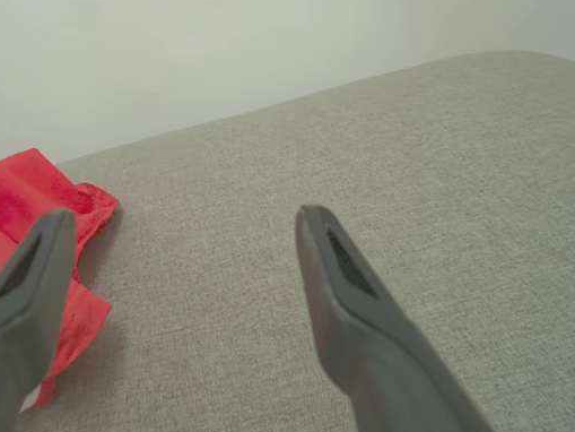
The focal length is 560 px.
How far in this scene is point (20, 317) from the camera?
78 millimetres

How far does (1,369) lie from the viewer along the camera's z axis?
7.3cm

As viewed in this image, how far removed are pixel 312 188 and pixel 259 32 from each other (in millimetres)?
327

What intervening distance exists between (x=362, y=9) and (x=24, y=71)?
14.64 inches

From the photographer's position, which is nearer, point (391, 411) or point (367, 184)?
point (391, 411)

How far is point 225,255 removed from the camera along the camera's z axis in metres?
0.286

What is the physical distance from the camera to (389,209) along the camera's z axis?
304 mm

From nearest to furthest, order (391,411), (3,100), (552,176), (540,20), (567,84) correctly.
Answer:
(391,411) → (552,176) → (567,84) → (3,100) → (540,20)

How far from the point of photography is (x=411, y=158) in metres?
0.344

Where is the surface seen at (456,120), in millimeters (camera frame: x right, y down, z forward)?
(111, -63, 383)

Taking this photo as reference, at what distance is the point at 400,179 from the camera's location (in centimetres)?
32.8

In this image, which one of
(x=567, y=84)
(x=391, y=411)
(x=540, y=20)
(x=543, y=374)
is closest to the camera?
(x=391, y=411)

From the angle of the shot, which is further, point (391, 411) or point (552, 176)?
point (552, 176)

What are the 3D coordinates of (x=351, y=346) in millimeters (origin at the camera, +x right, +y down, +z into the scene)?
(9, 19, 84)

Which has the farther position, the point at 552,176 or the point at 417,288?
the point at 552,176

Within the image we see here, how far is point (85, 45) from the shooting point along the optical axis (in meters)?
0.561

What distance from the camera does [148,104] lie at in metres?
0.607

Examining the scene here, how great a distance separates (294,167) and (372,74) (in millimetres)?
335

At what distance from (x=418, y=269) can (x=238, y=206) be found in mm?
111

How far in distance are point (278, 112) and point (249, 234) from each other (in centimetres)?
18.2

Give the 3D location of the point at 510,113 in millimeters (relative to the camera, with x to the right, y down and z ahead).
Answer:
(145, -67, 384)

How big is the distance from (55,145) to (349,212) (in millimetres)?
428

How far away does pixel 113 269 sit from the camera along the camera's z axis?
0.944 ft
